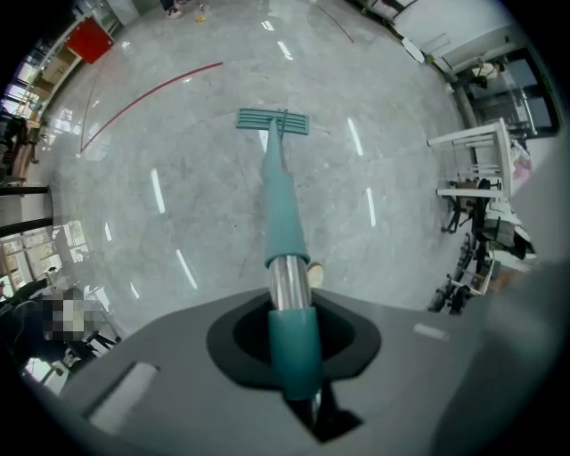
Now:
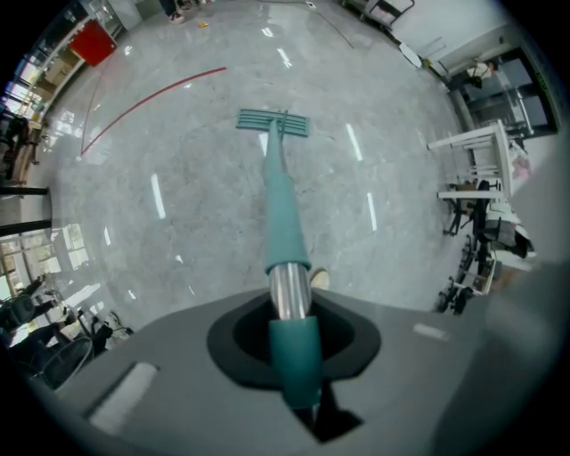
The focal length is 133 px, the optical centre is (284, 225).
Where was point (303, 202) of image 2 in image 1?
[298, 197]
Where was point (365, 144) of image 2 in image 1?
[362, 139]
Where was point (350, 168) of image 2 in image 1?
[346, 163]
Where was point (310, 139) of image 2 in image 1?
[308, 135]
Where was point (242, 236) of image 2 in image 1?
[238, 230]
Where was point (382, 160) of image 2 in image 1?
[380, 155]
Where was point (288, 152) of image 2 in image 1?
[284, 148]
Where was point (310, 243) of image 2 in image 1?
[304, 237]
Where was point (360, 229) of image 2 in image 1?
[355, 224]
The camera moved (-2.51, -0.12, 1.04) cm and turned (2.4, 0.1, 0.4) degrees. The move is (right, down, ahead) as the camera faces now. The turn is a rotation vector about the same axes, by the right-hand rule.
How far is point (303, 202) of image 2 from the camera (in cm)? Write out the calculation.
Same point in image 1: (298, 197)
Lens distortion: small
Without the rotation = (298, 197) rotated by (-2.4, -0.1, -0.4) degrees = (297, 203)
Shift in x = 297 - 303 = -6 px, too small to triangulate
Depth ≈ 59.2 cm
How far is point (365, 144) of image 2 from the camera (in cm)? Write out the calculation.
Same point in image 1: (362, 139)
Lens distortion: too large to triangulate
Depth ≈ 62.8 cm
